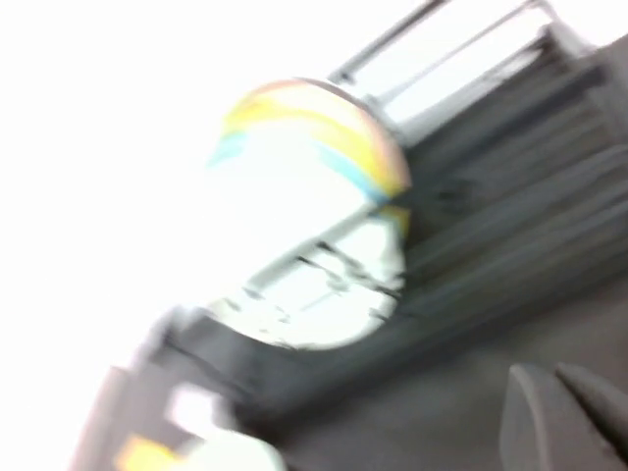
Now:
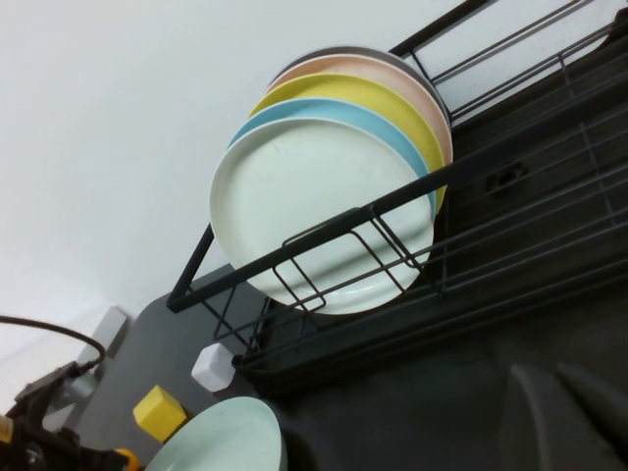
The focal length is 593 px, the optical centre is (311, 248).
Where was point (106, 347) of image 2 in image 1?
hidden
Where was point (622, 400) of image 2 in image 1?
on the gripper
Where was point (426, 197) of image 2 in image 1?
[383, 223]
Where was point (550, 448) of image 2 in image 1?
on the gripper
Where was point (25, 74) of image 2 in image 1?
out of view
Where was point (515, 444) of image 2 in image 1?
on the gripper
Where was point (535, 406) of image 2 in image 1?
on the gripper
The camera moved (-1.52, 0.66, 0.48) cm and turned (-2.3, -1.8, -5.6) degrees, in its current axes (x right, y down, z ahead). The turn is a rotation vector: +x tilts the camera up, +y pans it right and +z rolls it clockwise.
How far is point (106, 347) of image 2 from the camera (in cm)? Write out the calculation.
Same point in image 1: hidden, so can't triangulate
Depth ≈ 92.7 cm
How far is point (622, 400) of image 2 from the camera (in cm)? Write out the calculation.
Same point in image 1: it moves with the camera, so can't triangulate
Depth ≈ 9.8 cm
